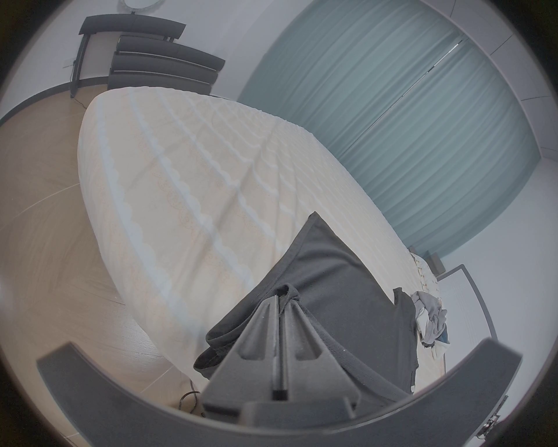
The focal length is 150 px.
The range offset of point (377,181) beyond point (227,235) is one hundred nineteen centimetres.
The range offset of point (282,192) beyond point (212,304) is eighteen centimetres.
The range offset of point (376,153) beyond point (353,190) is forty-six centimetres.
